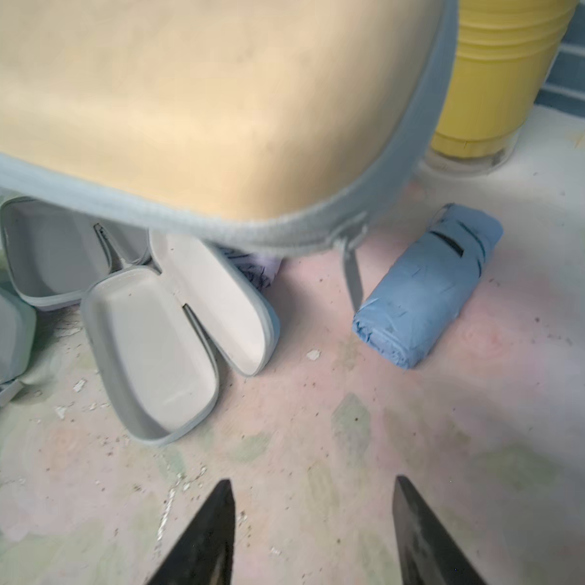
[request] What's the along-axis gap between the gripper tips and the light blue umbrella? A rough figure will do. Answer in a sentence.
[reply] It's 0.18m.
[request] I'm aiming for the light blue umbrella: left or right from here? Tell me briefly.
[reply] Looks like right.
